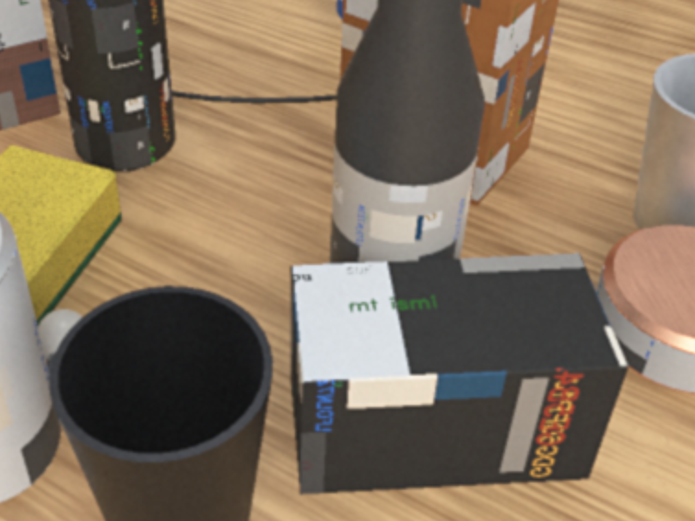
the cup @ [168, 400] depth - 39.0 centimetres
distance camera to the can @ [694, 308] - 46.0 centimetres
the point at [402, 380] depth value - 37.1 centimetres
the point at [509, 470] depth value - 42.1 centimetres
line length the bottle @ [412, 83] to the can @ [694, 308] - 18.6 centimetres
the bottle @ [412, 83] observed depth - 36.3 centimetres
